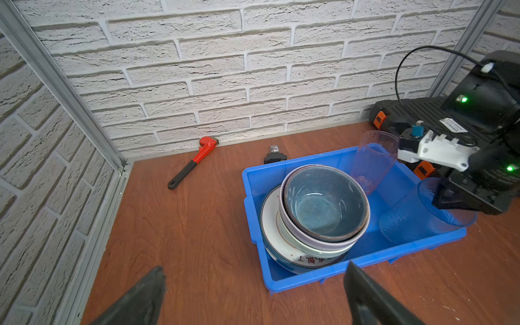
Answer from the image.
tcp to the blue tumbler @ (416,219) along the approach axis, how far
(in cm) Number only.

19.0

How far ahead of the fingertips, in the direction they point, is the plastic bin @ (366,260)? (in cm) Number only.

13.7

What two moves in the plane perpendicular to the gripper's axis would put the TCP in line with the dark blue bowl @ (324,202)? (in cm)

right: 14.6 / down: 14.0

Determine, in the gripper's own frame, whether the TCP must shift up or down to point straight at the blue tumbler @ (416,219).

down

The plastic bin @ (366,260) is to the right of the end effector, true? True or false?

True

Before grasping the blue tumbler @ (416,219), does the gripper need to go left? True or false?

False

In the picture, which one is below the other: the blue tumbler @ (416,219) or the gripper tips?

The gripper tips

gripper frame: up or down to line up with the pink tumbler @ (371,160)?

down

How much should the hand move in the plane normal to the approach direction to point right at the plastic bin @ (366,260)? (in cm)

right: 18.0 / down: 16.4

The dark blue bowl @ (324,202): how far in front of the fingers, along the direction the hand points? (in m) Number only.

0.246

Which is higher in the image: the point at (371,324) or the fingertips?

The fingertips

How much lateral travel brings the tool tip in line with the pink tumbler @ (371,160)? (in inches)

right: 10.2

